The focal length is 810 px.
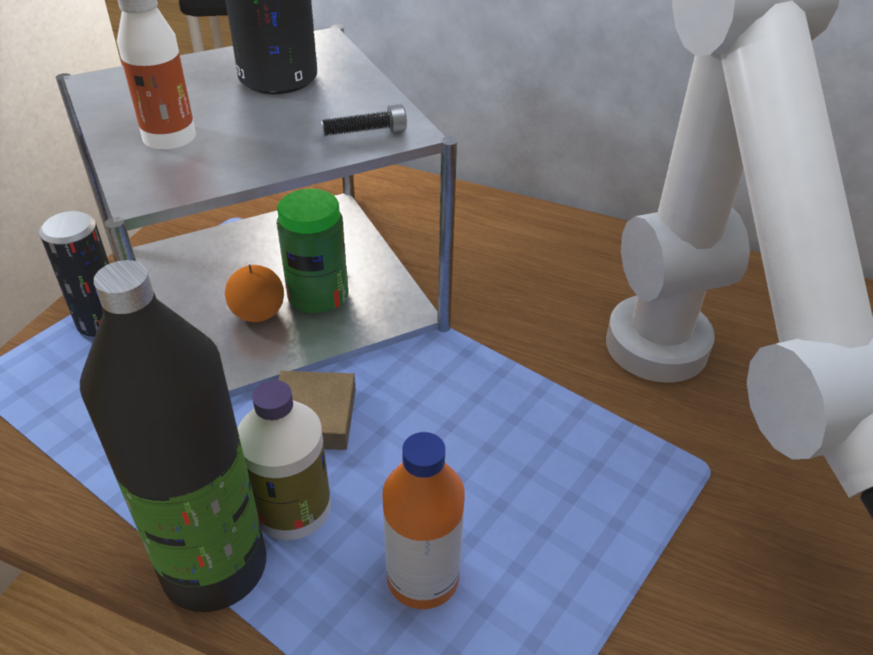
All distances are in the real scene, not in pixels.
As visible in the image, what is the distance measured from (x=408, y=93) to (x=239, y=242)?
0.303 meters

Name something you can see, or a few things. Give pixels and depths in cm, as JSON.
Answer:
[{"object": "can", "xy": [77, 264], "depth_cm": 80.6}]

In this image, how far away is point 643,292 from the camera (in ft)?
2.592

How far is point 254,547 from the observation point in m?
0.641

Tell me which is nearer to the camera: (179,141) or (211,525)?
(211,525)

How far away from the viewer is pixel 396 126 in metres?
0.734

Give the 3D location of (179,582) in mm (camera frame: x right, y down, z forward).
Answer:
(-197, 196, 619)

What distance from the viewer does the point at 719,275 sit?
0.767m

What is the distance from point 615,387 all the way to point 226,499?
0.430m

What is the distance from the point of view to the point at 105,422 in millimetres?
496

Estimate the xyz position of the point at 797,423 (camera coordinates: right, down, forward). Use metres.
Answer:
(0.250, 0.066, 0.560)

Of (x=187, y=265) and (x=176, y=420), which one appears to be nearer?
(x=176, y=420)

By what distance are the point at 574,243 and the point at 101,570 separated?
64.7 centimetres

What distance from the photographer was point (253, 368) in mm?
831

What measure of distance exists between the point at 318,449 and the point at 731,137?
0.426m

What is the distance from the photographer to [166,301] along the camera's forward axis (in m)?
0.906

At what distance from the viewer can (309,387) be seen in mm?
794

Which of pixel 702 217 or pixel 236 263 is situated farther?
pixel 236 263
